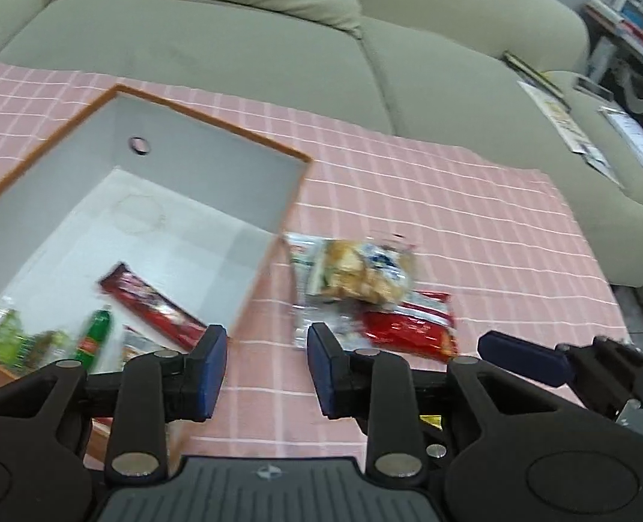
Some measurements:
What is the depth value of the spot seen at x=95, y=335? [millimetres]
331mm
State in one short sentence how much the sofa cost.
The photo can't tell us what the sofa cost.
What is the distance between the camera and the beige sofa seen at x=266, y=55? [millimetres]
752mm
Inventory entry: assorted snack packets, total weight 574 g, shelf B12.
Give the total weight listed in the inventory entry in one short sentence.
The listed total weight is 574 g.
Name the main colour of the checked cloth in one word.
Pink
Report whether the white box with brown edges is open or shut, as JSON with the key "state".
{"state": "open"}
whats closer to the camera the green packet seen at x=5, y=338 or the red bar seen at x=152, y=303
the green packet
